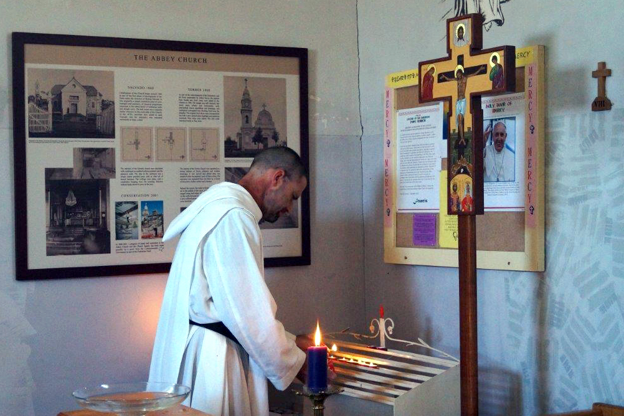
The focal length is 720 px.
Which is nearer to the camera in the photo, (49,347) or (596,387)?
(596,387)

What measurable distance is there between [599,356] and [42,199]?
2.35 metres

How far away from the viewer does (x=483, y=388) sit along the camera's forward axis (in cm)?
309

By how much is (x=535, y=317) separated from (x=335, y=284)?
121 cm

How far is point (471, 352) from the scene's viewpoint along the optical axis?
8.57 ft

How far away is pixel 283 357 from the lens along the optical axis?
2752 mm

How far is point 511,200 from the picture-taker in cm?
287

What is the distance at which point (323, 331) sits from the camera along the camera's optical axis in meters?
3.71

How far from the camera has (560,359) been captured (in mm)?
2732

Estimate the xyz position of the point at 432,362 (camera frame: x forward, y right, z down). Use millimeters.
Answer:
(2873, 480, 614)

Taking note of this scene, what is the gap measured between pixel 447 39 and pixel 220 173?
1.33 m

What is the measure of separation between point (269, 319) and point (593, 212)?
124 centimetres

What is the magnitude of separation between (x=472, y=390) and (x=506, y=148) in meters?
0.96

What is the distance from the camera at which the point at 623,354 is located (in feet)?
8.23

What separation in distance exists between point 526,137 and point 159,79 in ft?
5.47

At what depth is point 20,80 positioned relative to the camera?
311cm

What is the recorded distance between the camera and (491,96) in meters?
2.94

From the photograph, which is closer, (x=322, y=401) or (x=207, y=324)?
(x=322, y=401)

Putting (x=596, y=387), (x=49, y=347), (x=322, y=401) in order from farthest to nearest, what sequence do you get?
(x=49, y=347), (x=596, y=387), (x=322, y=401)

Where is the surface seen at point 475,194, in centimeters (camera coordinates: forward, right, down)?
(255, 58, -5)

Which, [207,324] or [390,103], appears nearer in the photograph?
[207,324]

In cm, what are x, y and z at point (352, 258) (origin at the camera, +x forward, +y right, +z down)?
(381, 21, 26)

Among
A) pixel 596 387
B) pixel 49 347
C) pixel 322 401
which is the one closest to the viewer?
pixel 322 401
